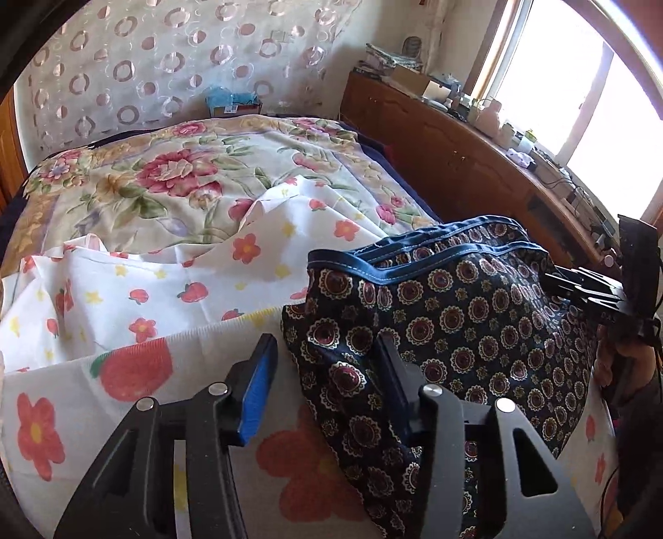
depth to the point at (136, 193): 511 millimetres.
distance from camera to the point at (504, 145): 992 millimetres.
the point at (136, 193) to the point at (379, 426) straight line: 728 millimetres.
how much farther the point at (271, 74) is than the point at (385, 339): 1138 millimetres.
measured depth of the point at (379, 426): 86 millimetres.
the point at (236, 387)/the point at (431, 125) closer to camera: The point at (236, 387).
